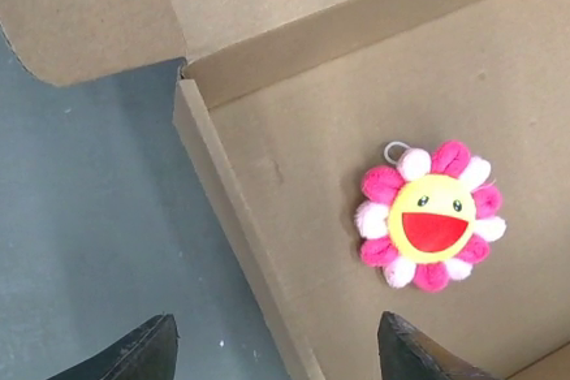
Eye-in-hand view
Operator: Q: lateral offset of the box located at (523,54) from the end effector's fingertips. (Unit: meters)
Robot: That's 0.122 meters right.
Operator: How far must you still advance to be level with the box located at (523,54), in meters?
Robot: Roughly 0.160 meters.
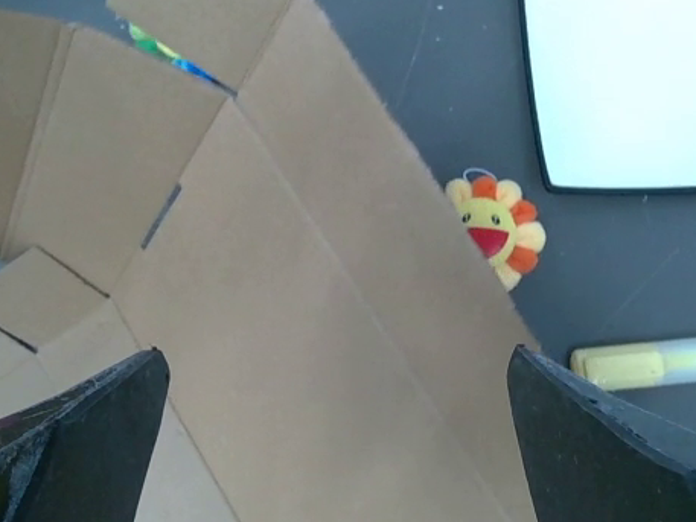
Operator: Q: lateral offset of the cardboard located at (258,229) from the end effector's fingertips. (Unit: meters)
Robot: That's 0.036 meters left.
Operator: How far must you still advance to be level with the cardboard located at (258,229), in meters?
Robot: Roughly 0.103 meters.
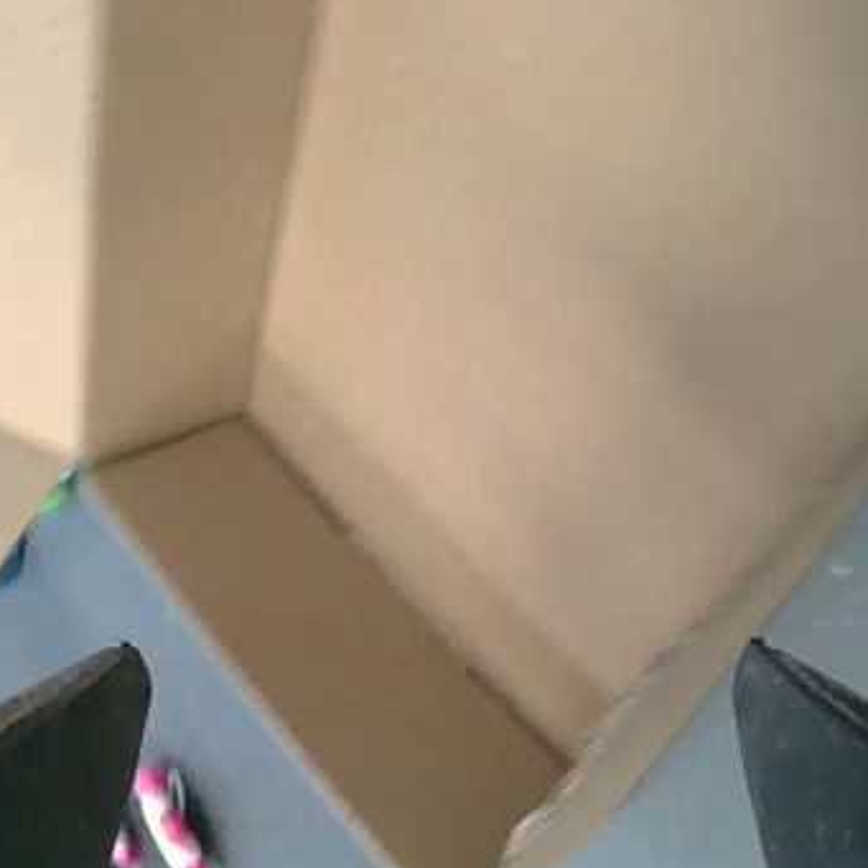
Operator: Q: lateral offset of the box located at (479,283) from the end effector's fingertips. (Unit: meters)
Robot: That's 0.008 meters right.
Operator: How far must you still advance to be level with the box located at (479,283), in meters?
Robot: Roughly 0.126 meters.
